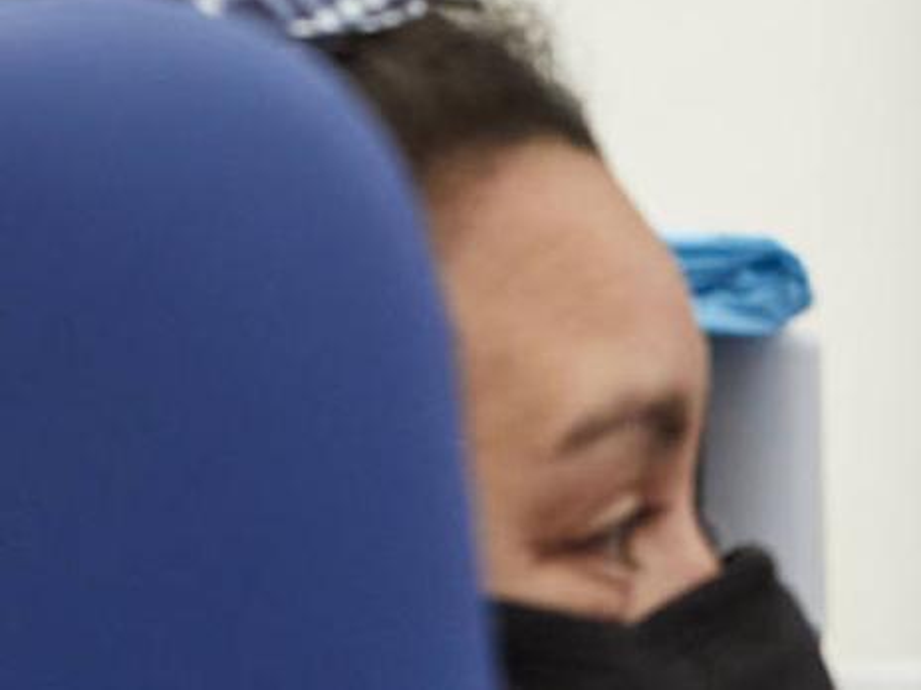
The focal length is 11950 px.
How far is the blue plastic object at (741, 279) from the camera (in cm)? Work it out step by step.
Endpoints: (686, 286), (812, 286)
Real span ≈ 3.0 cm
Apparent span = 812 − 686 = 126 px
Depth = focal length × real span / apparent span = 11950 × 3.0 / 126 = 284.5 cm
